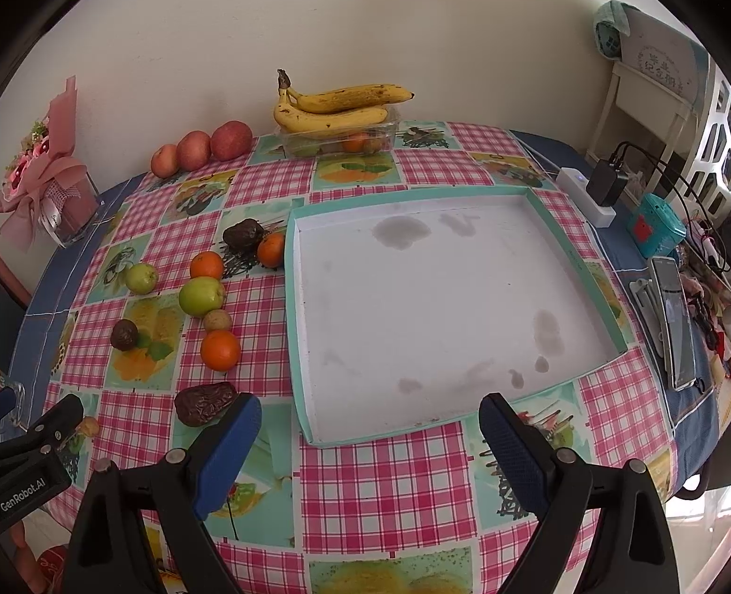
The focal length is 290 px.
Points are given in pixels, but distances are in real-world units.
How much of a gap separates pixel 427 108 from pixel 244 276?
1.515 ft

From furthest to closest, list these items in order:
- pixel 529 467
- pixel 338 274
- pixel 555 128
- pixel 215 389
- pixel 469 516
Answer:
pixel 555 128 > pixel 338 274 > pixel 215 389 > pixel 469 516 > pixel 529 467

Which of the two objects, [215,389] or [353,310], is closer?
[215,389]

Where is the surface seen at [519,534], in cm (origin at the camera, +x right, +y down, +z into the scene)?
(11.3, 16.9, 13.2)

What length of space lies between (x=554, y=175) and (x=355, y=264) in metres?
0.396

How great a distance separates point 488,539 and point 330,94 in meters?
0.544

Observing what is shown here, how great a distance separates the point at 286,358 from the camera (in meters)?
0.229

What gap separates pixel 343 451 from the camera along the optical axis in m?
0.185

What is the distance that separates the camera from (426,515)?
5.95 inches

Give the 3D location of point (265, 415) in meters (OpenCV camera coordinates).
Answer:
(-0.078, 0.091, 0.201)

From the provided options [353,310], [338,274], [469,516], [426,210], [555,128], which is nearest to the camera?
[469,516]

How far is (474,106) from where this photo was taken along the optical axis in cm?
45.6

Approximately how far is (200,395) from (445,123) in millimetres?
576

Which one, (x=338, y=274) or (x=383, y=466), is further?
(x=338, y=274)

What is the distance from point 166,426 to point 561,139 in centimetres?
85.2

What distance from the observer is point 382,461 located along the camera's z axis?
0.179 metres

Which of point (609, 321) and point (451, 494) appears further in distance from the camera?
point (609, 321)

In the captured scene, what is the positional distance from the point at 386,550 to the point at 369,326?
177 mm

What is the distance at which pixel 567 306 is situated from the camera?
240 mm

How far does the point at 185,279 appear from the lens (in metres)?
0.286

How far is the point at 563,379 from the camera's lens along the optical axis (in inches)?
7.95

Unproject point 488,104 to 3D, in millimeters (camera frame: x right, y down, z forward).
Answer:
(246, -394, 450)

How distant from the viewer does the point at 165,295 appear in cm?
27.4
